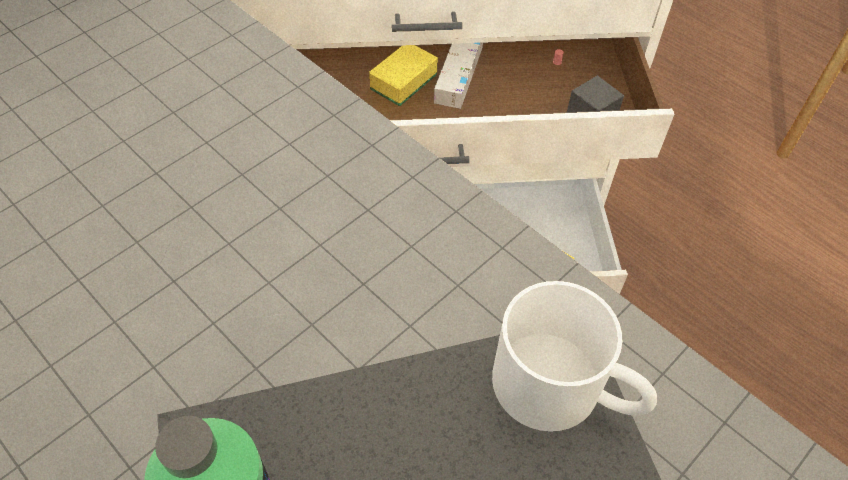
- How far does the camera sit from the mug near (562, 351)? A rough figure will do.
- 604 mm
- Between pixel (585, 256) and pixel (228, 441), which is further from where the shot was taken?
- pixel (585, 256)
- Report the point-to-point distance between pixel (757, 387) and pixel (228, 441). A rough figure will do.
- 1229 mm
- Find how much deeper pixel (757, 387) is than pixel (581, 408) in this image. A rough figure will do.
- 867 mm
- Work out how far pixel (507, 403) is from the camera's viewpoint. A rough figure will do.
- 567 mm
